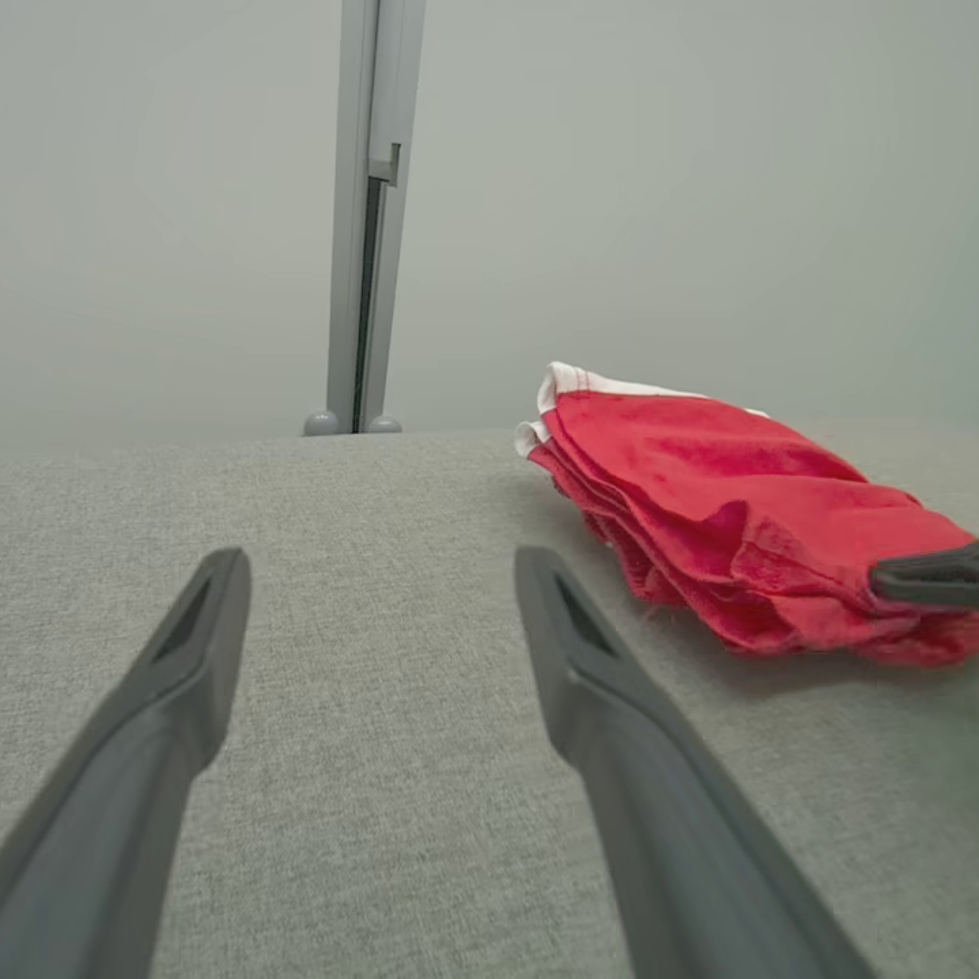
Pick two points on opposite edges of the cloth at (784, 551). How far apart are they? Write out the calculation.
Physical size ≈ 18.6 cm
Opposite edges: (540, 415), (970, 654)
Size in pixels = √((970 − 540)² + (654 − 415)²) = 492 px
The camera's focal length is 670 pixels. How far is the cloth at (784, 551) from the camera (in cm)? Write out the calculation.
Depth = focal length × physical size ÷ size in pixels = 670 × 18.6 ÷ 492 = 25.3 cm
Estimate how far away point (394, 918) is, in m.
0.16
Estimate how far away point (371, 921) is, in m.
0.16
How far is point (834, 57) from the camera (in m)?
0.64
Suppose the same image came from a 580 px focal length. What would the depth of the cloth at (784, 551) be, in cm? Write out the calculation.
Depth = focal length × physical size ÷ size in pixels = 580 × 18.6 ÷ 492 = 21.9 cm
